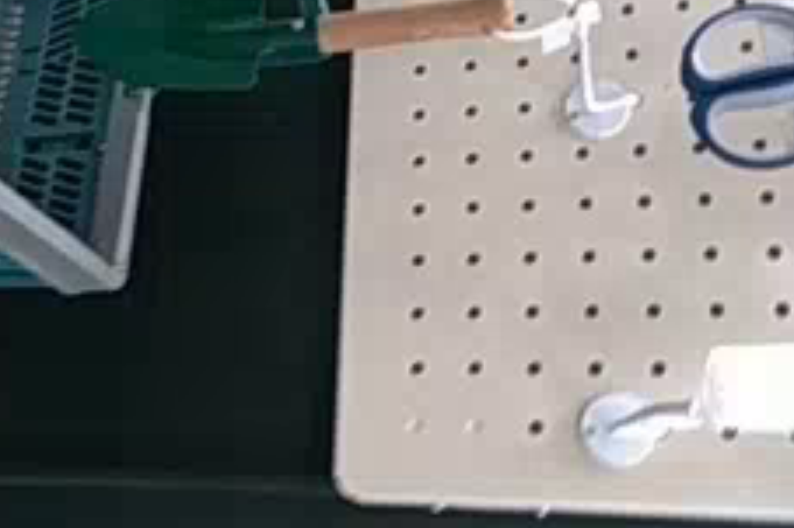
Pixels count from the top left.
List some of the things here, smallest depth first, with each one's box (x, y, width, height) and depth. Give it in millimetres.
white pegboard hook: [581, 392, 119, 77], 353 mm
white pegboard hook: [563, 28, 81, 112], 405 mm

